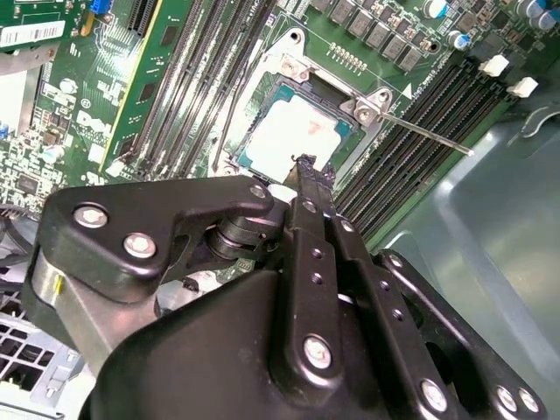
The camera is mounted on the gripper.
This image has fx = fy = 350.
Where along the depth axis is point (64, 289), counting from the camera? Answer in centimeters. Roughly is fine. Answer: Maybe 7 cm.
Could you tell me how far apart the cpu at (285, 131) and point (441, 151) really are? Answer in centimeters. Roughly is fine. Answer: Roughly 9 cm.
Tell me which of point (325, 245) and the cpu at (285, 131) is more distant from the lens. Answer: The cpu at (285, 131), by depth.
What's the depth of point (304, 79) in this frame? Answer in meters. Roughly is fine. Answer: Somewhere near 0.18 m.
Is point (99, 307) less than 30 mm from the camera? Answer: No
